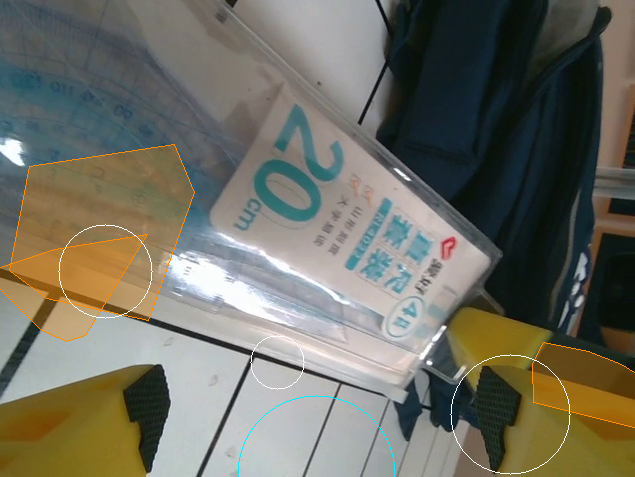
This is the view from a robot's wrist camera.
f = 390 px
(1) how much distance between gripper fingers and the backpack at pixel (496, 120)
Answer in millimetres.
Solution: about 186 millimeters
